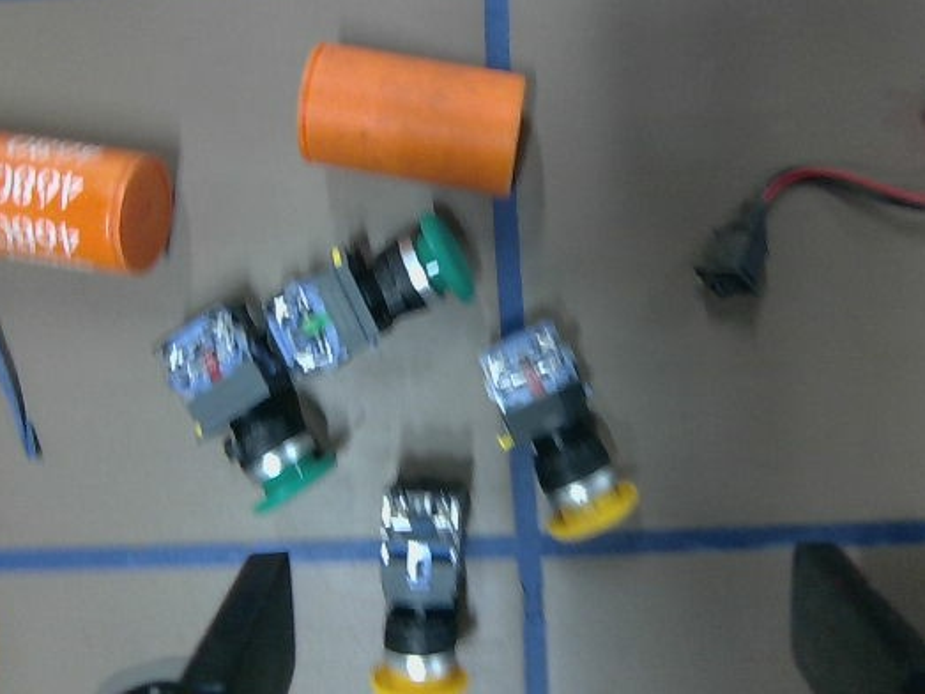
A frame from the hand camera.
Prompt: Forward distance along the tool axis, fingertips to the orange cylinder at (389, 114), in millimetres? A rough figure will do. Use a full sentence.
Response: The gripper's remaining advance to be level with the orange cylinder at (389, 114) is 151 mm.

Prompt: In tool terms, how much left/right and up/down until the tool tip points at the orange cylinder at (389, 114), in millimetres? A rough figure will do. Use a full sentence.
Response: You point straight at the orange cylinder at (389, 114) after moving 43 mm to the left and 99 mm up.

